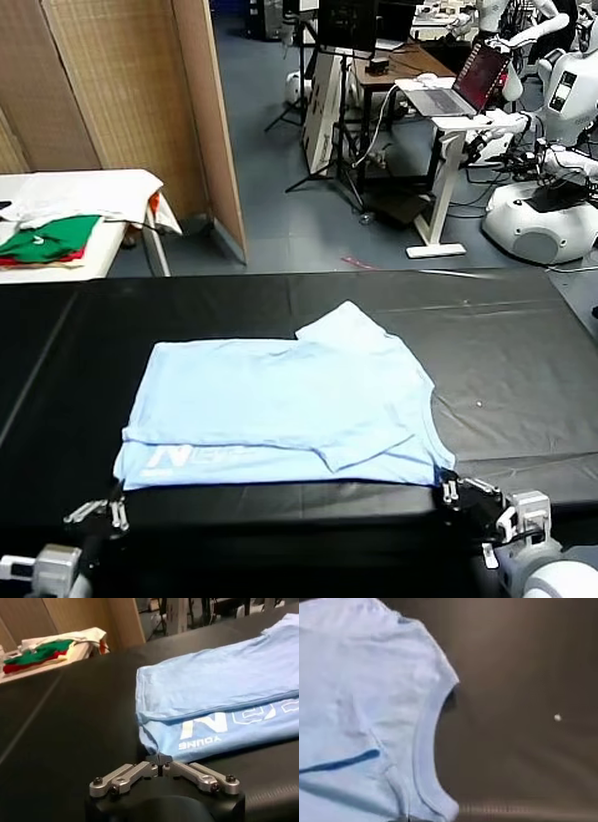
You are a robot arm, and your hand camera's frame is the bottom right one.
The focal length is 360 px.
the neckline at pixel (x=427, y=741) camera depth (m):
0.297
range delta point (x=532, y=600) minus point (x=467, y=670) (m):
0.130
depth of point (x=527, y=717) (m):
0.336
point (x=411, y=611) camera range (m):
0.489
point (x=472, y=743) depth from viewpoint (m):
0.307
